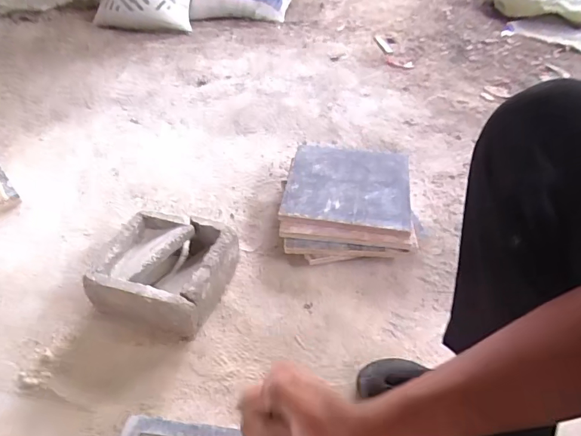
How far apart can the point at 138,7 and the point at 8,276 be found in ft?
3.887

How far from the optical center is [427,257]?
2.943ft

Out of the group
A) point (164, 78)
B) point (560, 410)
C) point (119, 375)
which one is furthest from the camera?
point (164, 78)

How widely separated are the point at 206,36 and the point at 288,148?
31.77 inches

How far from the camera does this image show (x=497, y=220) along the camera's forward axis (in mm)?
483

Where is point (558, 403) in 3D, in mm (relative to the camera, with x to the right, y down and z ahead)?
(204, 142, 352)

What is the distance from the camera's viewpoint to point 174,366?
682 millimetres

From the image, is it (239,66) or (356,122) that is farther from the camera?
(239,66)

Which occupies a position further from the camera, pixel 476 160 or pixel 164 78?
pixel 164 78

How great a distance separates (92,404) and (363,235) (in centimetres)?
54.1

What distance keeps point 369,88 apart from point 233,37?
0.620 meters

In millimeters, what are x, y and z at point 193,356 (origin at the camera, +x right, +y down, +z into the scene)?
(-162, 230, 706)

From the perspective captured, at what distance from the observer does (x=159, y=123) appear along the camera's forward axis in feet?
3.903

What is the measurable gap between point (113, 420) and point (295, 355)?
0.984ft

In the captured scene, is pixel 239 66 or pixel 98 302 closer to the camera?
pixel 98 302

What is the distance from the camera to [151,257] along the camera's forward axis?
0.744 metres

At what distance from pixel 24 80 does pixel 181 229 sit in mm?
988

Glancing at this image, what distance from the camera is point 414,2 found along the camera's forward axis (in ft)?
7.310

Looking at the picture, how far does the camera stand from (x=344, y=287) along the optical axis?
0.839m

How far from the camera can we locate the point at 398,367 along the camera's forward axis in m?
0.699

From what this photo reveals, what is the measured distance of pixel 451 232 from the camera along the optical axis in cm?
94.3

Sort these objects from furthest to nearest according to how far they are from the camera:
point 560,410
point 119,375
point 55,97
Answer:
point 55,97 > point 119,375 > point 560,410

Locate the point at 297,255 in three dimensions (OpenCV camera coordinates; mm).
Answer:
(12, 73, 850)
